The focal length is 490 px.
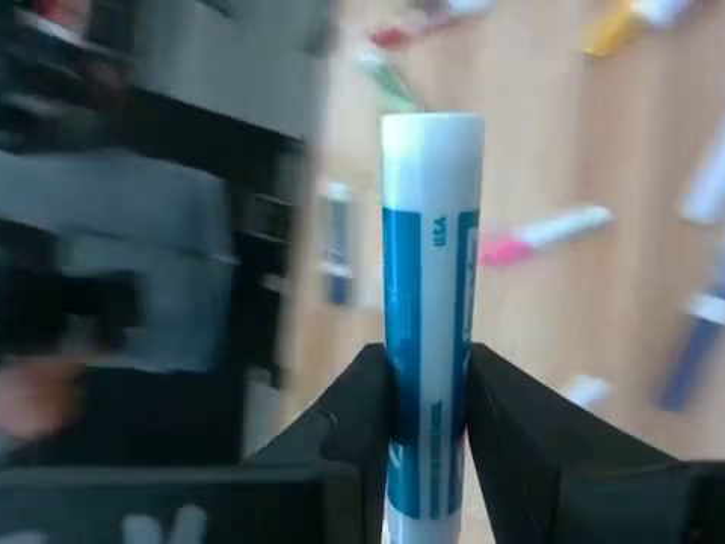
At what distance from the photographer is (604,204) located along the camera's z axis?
10.59 inches

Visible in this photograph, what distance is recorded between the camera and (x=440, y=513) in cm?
9.7

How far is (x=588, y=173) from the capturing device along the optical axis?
0.280 m

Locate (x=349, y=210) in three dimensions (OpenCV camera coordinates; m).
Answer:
(-0.012, -0.058, 0.467)

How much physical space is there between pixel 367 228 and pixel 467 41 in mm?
172

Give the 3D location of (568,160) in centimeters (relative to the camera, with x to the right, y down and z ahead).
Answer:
(12.4, -6.7, 29.2)

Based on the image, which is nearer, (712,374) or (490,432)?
(490,432)

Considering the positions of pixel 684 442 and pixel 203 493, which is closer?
pixel 203 493

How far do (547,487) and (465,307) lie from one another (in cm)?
3.3

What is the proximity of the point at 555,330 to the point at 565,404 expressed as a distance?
0.734 ft

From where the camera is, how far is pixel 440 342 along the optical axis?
86 millimetres

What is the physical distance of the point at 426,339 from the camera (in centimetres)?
8.6

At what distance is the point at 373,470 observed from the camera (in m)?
0.069

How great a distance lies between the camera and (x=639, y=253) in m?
0.251

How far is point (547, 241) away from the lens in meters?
0.289

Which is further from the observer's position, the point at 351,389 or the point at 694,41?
the point at 694,41

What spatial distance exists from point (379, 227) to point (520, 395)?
1.165 feet
